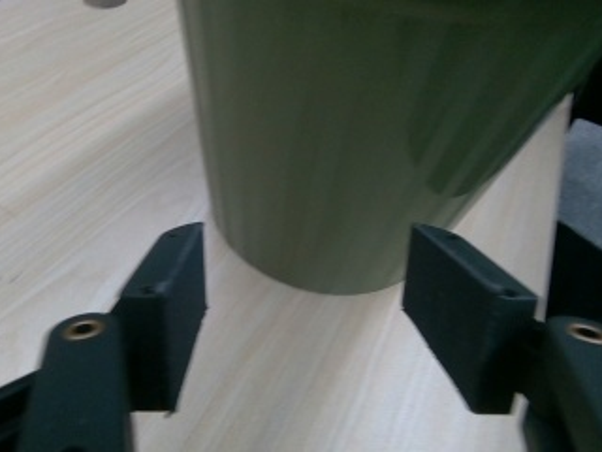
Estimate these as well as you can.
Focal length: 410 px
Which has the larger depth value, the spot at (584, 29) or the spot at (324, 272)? The spot at (324, 272)
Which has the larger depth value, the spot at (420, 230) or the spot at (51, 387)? The spot at (420, 230)
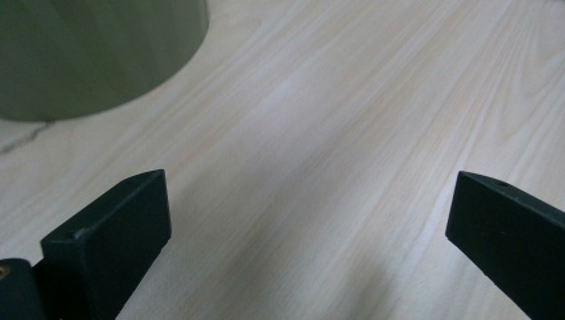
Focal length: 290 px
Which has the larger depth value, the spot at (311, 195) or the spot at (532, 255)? The spot at (311, 195)
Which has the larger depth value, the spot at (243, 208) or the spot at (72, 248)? The spot at (243, 208)
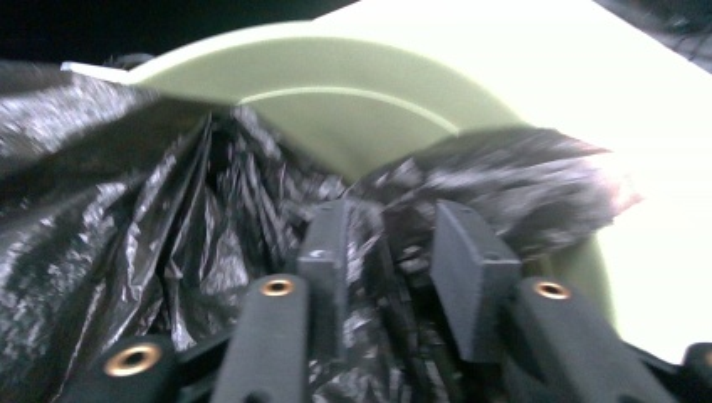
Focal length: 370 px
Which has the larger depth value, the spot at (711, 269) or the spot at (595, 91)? The spot at (595, 91)
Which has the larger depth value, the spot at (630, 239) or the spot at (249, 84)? The spot at (630, 239)
